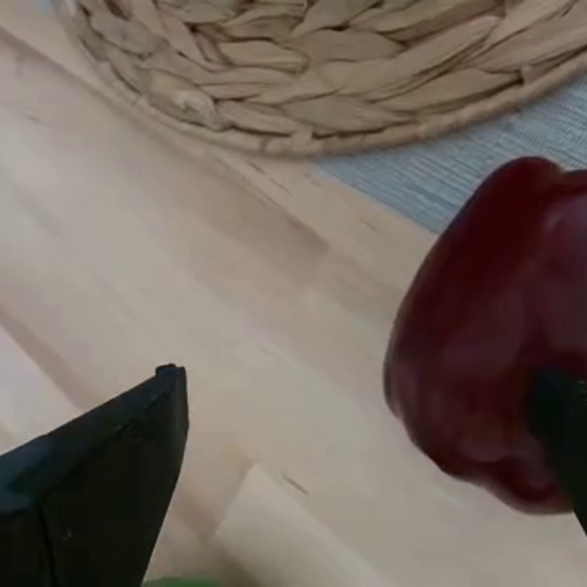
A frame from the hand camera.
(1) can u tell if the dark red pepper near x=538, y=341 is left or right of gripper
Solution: Right.
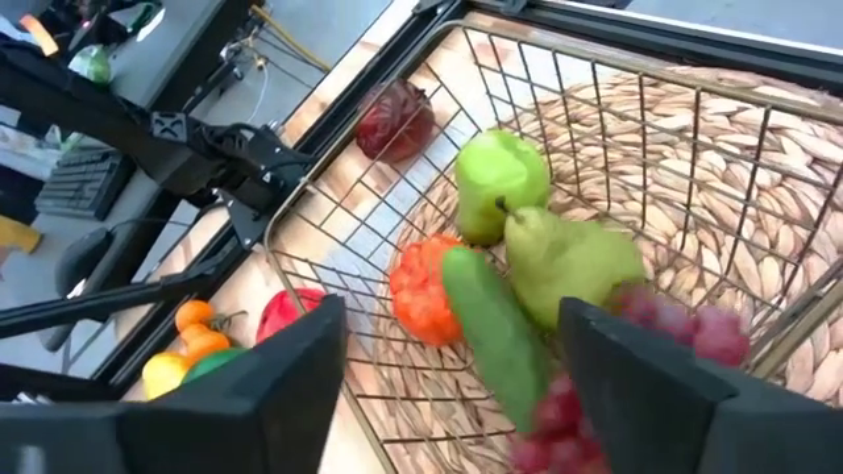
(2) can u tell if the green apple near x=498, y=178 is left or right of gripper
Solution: Right.
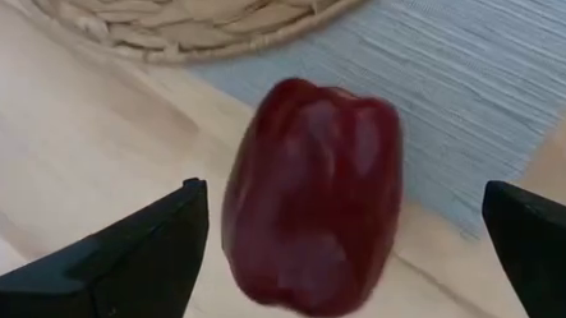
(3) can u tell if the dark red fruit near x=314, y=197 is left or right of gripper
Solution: Left.
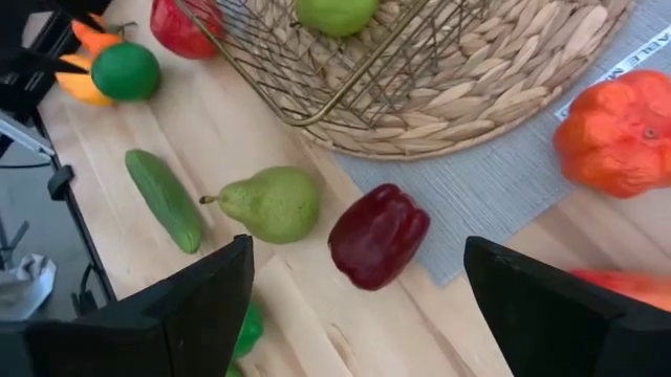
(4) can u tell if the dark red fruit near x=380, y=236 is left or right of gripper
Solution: Right.
